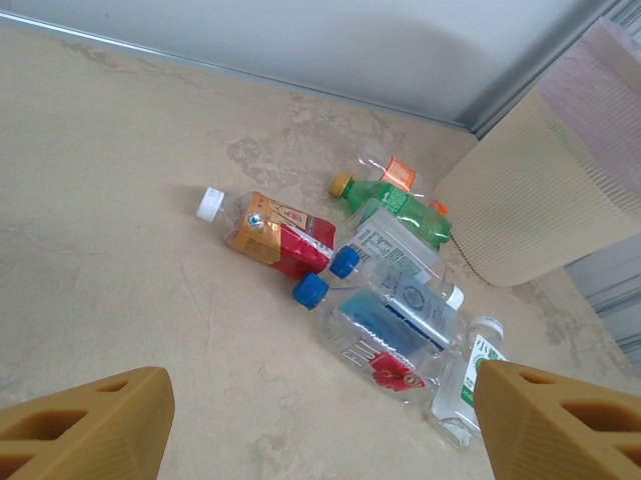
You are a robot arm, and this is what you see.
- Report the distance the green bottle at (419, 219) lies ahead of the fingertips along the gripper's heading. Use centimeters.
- 37.4 centimeters
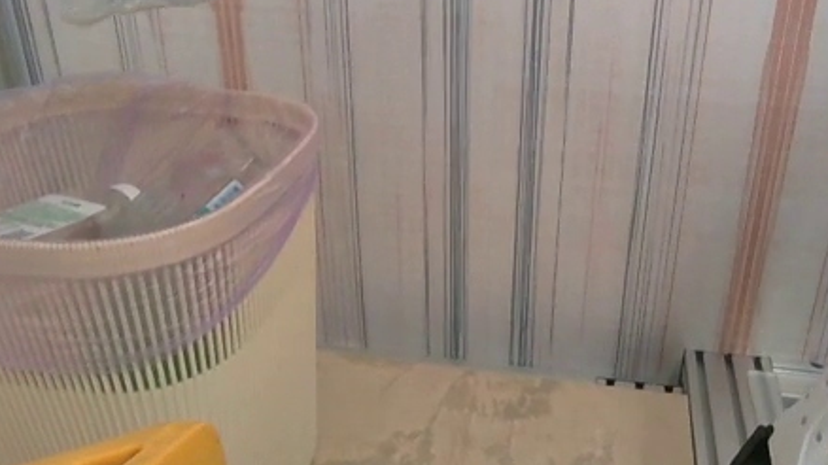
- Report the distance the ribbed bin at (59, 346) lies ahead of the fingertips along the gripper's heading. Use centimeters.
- 22.6 centimeters
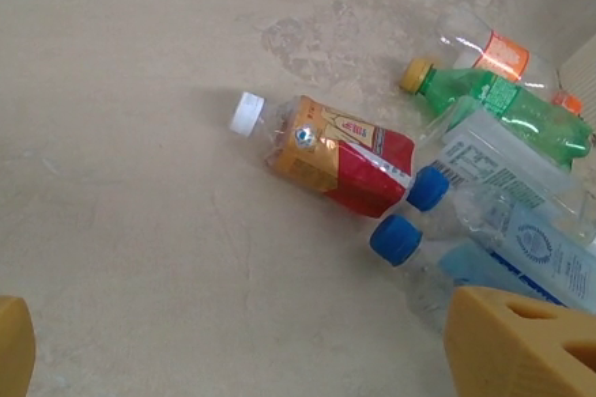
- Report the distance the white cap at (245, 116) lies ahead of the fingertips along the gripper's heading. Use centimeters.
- 26.7 centimeters
